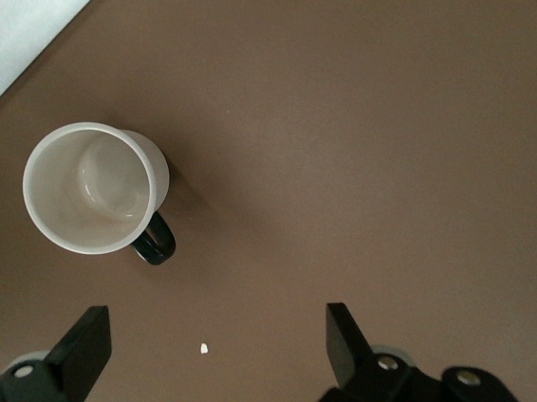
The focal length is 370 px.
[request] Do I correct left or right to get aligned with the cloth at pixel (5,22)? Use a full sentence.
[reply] With the gripper as reference, the cloth at pixel (5,22) sits to the left.
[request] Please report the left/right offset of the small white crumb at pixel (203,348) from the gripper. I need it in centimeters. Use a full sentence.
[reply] The off-center distance of the small white crumb at pixel (203,348) from the gripper centerline is 2.7 centimeters left.
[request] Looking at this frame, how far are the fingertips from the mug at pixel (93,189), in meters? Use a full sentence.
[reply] Distance from the claw tips to the mug at pixel (93,189) is estimated at 0.231 meters.
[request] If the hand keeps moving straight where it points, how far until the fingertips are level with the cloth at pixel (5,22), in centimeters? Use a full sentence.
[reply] Along where the gripper points, the separation between its tips and the cloth at pixel (5,22) is 18.8 centimeters.
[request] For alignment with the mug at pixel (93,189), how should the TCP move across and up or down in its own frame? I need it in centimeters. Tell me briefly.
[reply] Move the gripper 13.0 centimeters left and 2.6 centimeters up.
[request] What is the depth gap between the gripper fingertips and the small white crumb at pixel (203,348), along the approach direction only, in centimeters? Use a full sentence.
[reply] The approach depth from the fingertips to the small white crumb at pixel (203,348) is about 18.6 centimeters.
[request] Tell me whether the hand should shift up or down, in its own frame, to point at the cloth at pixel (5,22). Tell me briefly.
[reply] It's up.
